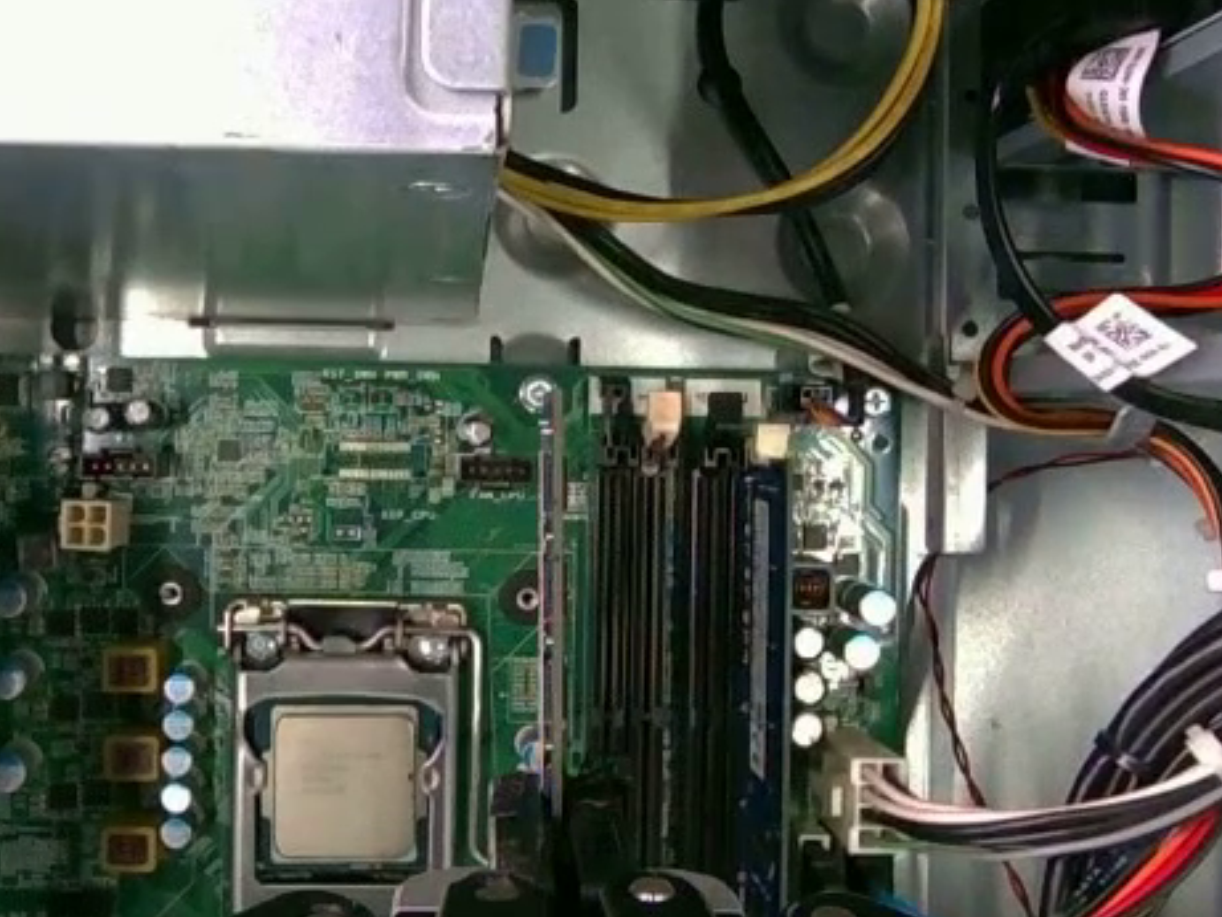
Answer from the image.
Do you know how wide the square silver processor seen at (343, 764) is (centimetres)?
3.0 cm

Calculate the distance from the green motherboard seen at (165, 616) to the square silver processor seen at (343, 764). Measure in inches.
1.9 in

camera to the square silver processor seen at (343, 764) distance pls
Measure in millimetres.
217 mm

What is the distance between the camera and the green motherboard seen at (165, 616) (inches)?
8.7 in

